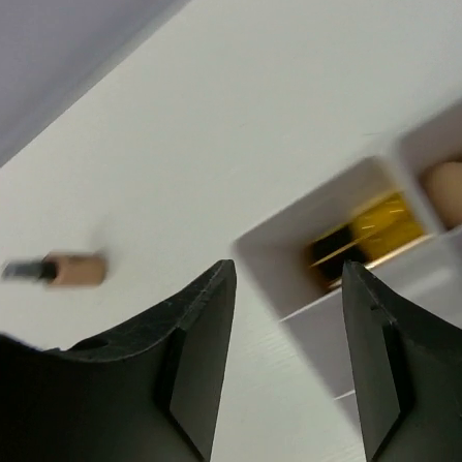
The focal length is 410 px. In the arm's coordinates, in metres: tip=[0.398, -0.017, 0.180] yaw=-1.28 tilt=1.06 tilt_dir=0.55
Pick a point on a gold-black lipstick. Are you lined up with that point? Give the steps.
Gold-black lipstick: at (367, 232)
Spot straight below the gripper: (389, 270)
Error right in the picture ≈ -0.001 m
Error up in the picture ≈ 0.024 m
Picture right, in the arm's axes = (cos(yaw), sin(yaw)) = (cos(-1.28), sin(-1.28)) = (0.287, -0.958)
Picture up, in the arm's axes = (-sin(yaw), cos(yaw)) = (0.958, 0.287)
Move = error right × picture right + error up × picture up = -0.001 × (0.287, -0.958) + 0.024 × (0.958, 0.287) = (0.023, 0.008) m
Goal = tip + move = (0.398, -0.017) + (0.023, 0.008) = (0.421, -0.009) m
Distance to move = √(0.023² + 0.008²) = 0.024 m
Lined up (within 0.02 m)? 0.024 ≥ 0.02, so no
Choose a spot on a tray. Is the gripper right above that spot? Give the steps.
Tray: at (311, 324)
Spot straight below the gripper: (389, 270)
Error right in the picture ≈ -0.025 m
Error up in the picture ≈ -0.030 m
Picture right, in the arm's axes = (cos(yaw), sin(yaw)) = (cos(-1.28), sin(-1.28)) = (0.287, -0.958)
Picture up, in the arm's axes = (-sin(yaw), cos(yaw)) = (0.958, 0.287)
Move = error right × picture right + error up × picture up = -0.025 × (0.287, -0.958) + (-0.030) × (0.958, 0.287) = (-0.036, 0.015) m
Goal = tip + move = (0.398, -0.017) + (-0.036, 0.015) = (0.362, -0.002) m
Distance to move = √((-0.036)² + 0.015²) = 0.039 m
Lined up (within 0.02 m)? 0.039 ≥ 0.02, so no
